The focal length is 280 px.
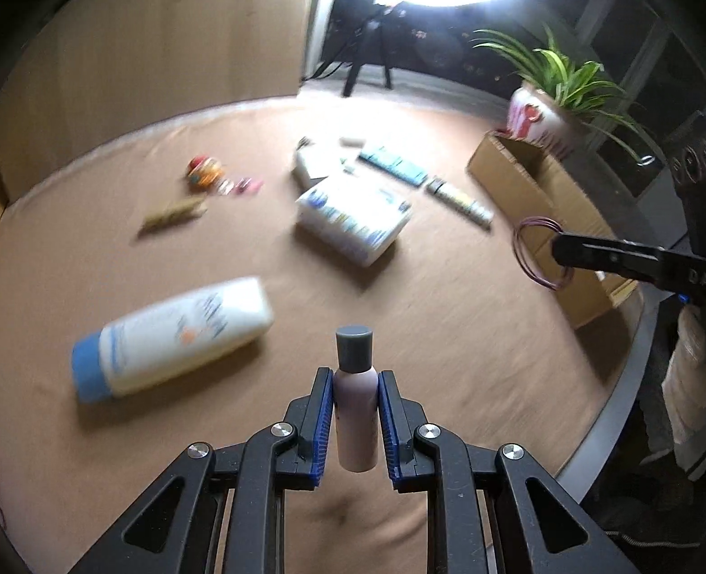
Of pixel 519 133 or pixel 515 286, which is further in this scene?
pixel 519 133

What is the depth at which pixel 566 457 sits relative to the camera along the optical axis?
161 mm

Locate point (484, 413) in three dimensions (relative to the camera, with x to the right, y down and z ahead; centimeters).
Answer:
(9.8, 9.3, 17.3)

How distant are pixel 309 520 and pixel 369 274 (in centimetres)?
17.9

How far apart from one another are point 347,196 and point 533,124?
40.3cm

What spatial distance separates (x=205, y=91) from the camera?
0.29 m

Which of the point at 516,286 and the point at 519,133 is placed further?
the point at 519,133

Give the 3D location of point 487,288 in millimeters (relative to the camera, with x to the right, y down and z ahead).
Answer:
(124, 1, 234)

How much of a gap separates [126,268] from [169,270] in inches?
1.81

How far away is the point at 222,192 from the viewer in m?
0.23

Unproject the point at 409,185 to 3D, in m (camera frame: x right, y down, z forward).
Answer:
(0.062, -0.111, 0.284)

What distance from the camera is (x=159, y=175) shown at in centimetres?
22.6

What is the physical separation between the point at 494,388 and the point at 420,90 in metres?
0.62

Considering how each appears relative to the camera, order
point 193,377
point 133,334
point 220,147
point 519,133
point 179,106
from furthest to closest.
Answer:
point 519,133 > point 179,106 > point 220,147 > point 193,377 > point 133,334

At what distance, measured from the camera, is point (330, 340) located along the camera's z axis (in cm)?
18.1

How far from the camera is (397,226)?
0.21 meters

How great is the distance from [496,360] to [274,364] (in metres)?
0.17

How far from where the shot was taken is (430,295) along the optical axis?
0.22 m

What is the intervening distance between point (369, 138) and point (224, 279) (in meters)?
0.26

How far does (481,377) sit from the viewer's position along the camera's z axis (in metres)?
0.19

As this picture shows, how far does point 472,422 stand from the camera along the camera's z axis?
0.554 feet

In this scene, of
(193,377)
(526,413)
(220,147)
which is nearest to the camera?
(193,377)

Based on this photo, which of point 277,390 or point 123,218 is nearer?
point 277,390
